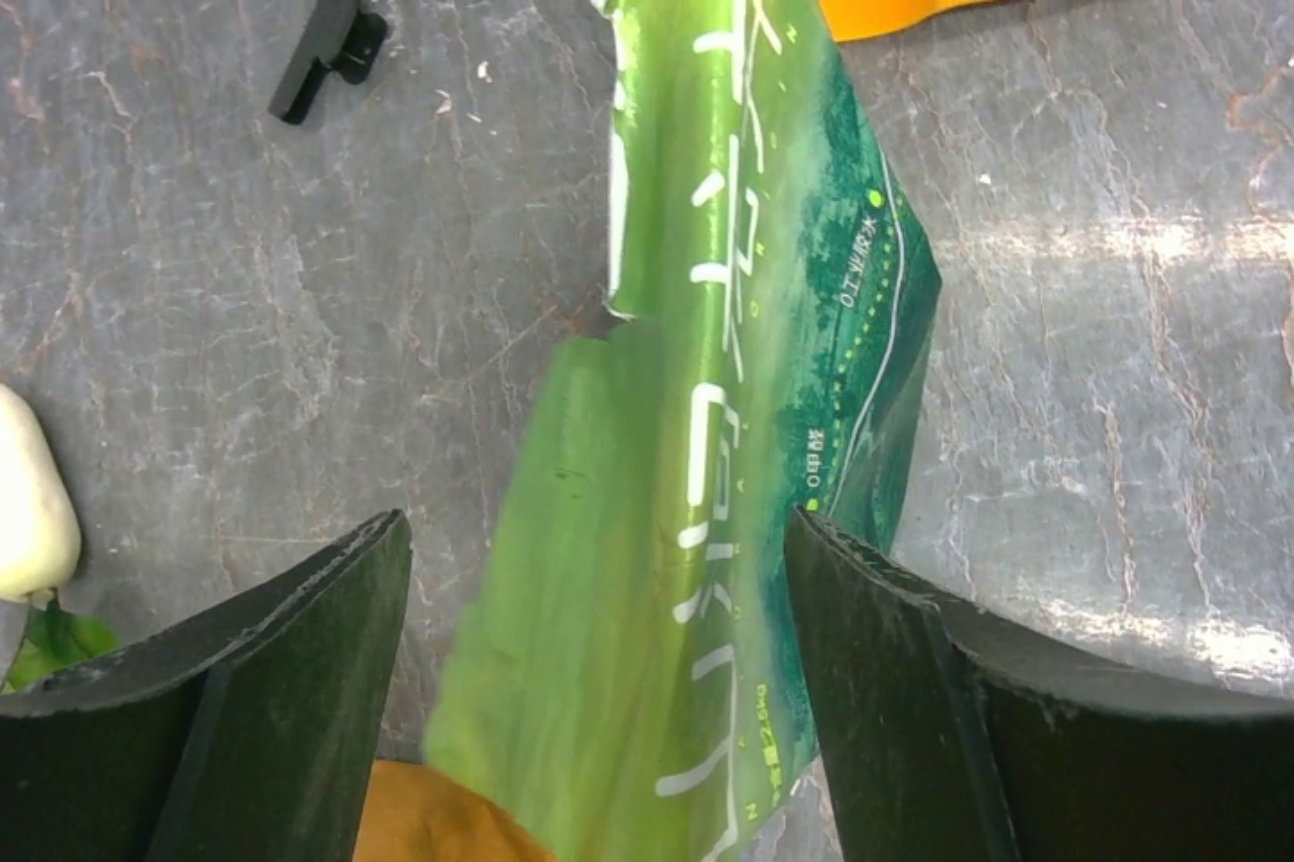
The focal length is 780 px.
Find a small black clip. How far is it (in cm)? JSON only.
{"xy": [349, 52], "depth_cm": 38.3}
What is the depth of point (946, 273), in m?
0.317
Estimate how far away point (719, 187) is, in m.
0.147
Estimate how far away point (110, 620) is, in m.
0.437
